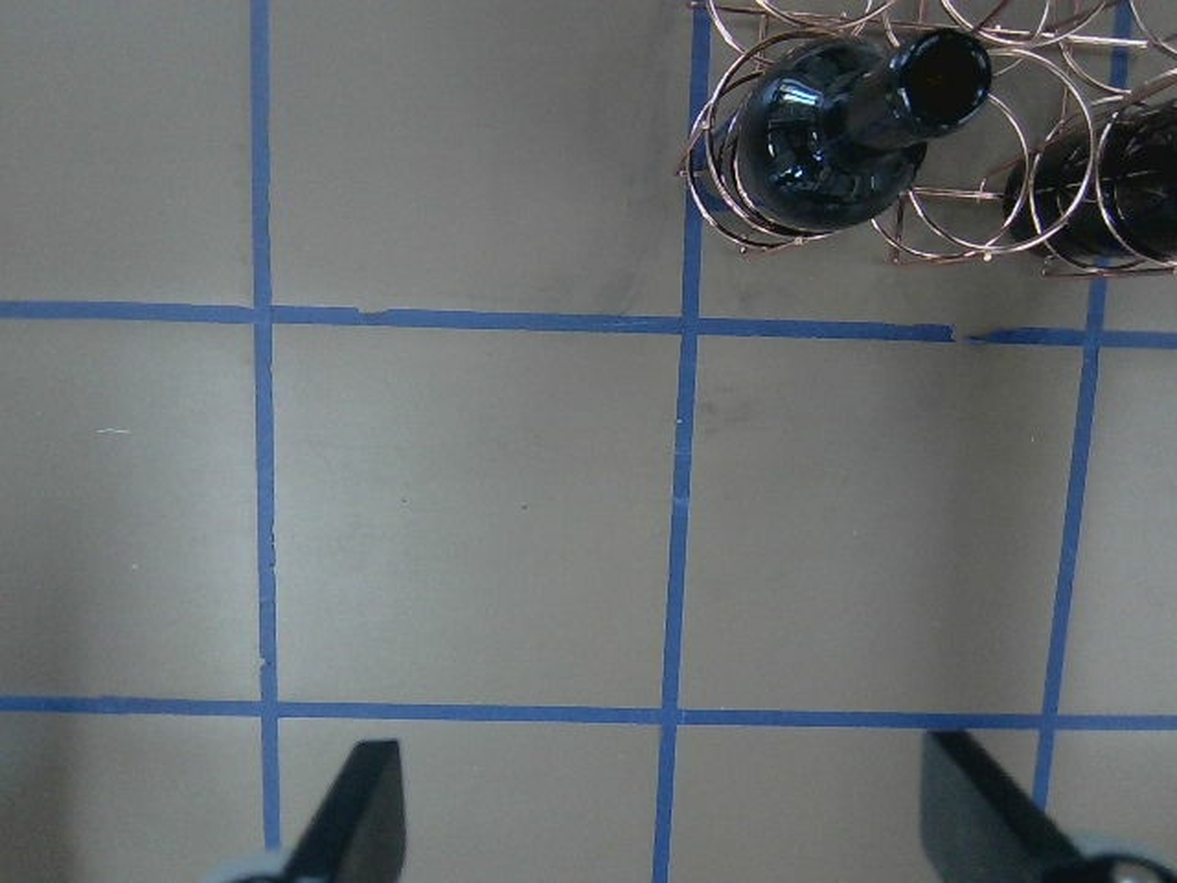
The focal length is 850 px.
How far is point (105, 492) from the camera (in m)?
0.497
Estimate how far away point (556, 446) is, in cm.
49.9
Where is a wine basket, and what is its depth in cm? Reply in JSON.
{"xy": [1069, 45], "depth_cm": 47.4}
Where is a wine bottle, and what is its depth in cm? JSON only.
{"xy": [835, 124], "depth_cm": 28.8}
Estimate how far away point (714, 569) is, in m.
0.512
